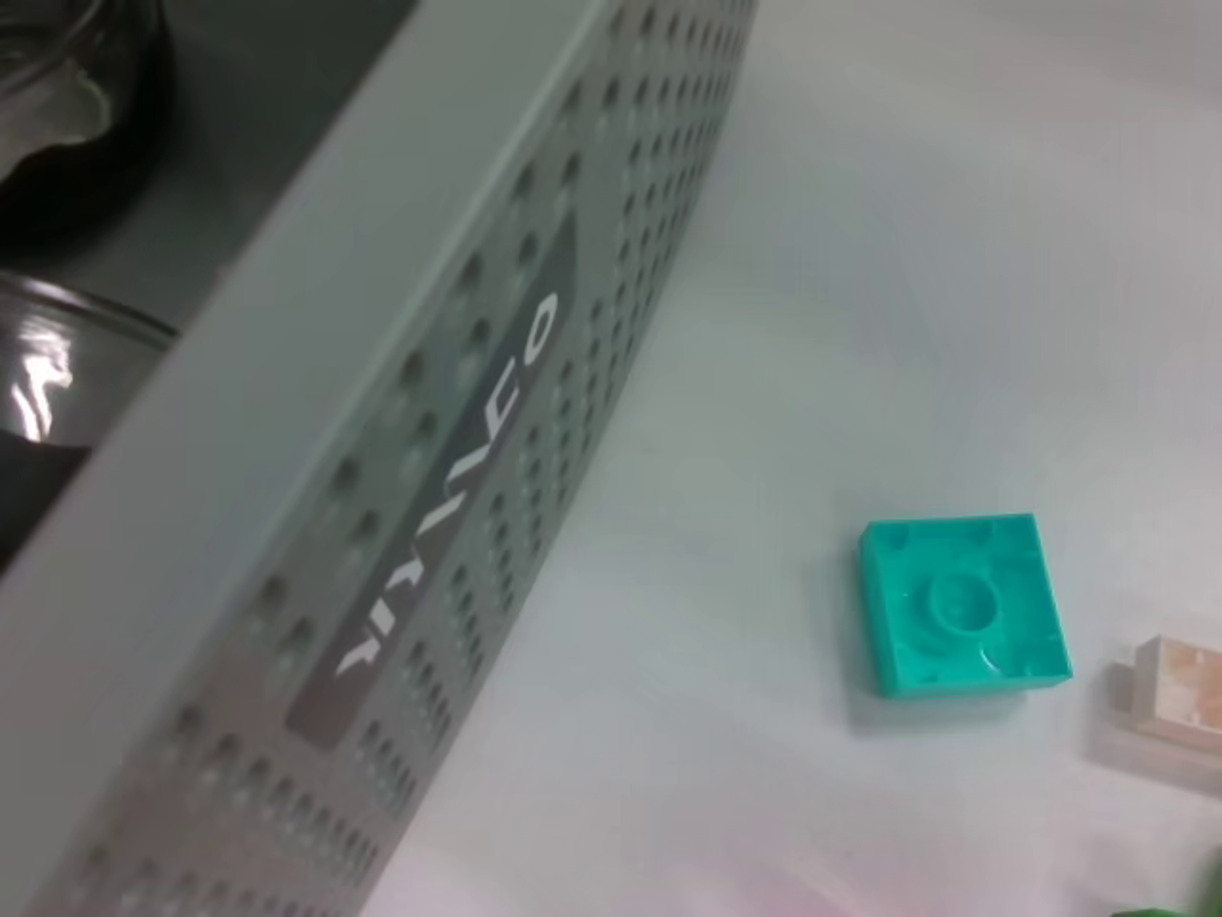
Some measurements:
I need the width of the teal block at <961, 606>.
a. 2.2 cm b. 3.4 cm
b.

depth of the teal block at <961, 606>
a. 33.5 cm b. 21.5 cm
b.

